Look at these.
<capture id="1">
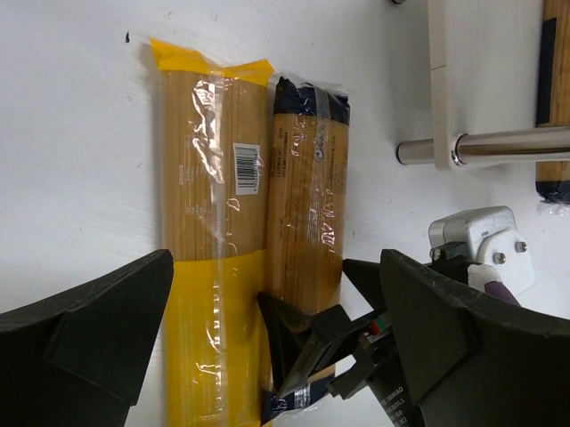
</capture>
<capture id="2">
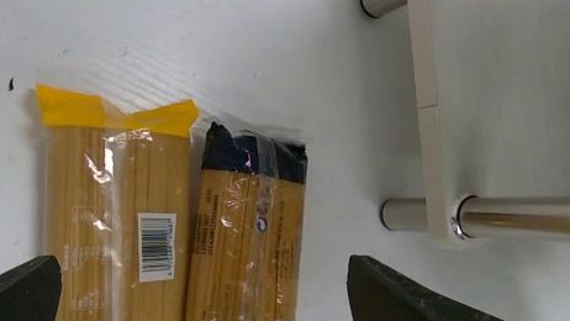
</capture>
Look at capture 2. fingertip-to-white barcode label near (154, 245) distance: 0.124 m
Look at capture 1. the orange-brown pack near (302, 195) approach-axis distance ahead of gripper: 0.107 m
